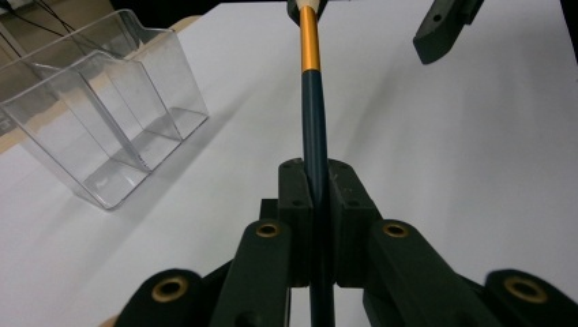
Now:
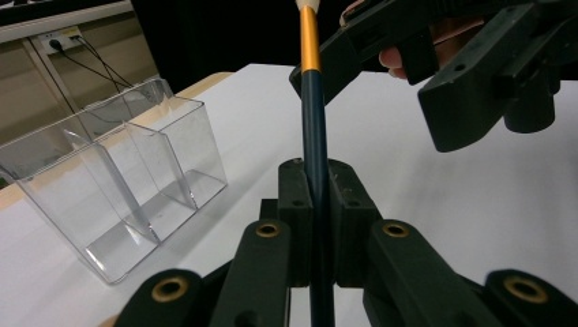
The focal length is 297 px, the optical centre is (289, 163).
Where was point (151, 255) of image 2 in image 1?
[144, 182]
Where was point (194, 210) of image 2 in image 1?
[179, 141]
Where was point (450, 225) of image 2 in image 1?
[419, 128]
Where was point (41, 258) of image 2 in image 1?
[38, 198]
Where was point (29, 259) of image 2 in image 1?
[26, 200]
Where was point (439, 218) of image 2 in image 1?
[410, 124]
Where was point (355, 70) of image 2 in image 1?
moved
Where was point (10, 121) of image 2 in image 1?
out of view
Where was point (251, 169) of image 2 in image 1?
[231, 101]
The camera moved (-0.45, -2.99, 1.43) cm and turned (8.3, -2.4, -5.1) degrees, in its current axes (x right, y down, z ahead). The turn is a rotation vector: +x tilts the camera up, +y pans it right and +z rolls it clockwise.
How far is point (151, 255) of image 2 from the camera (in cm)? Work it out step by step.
Match in image 1: (144, 182)
Lens distortion: small
Without the rotation = (144, 182) rotated by (-8.3, 2.4, 5.1) degrees = (154, 213)
Shift in y = 213 - 255 = -42 px
Pixels from centre = 213 - 163 = 50 px
Depth = (focal length * move down - pixels from centre * move ahead) / shift = (297 * (-2.99) - 50 * 1.43) / (-42) = (-888.03 - 71.5) / (-42) = -959.53 / (-42) = 22.8 cm
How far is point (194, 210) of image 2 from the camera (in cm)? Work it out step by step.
Match in image 1: (179, 141)
Lens distortion: small
Without the rotation = (179, 141) rotated by (-8.3, 2.4, 5.1) degrees = (194, 175)
Shift in y = 175 - 210 = -35 px
Pixels from centre = 175 - 163 = 12 px
Depth = (focal length * move down - pixels from centre * move ahead) / shift = (297 * (-2.99) - 12 * 1.43) / (-35) = (-888.03 - 17.16) / (-35) = -905.19 / (-35) = 25.9 cm
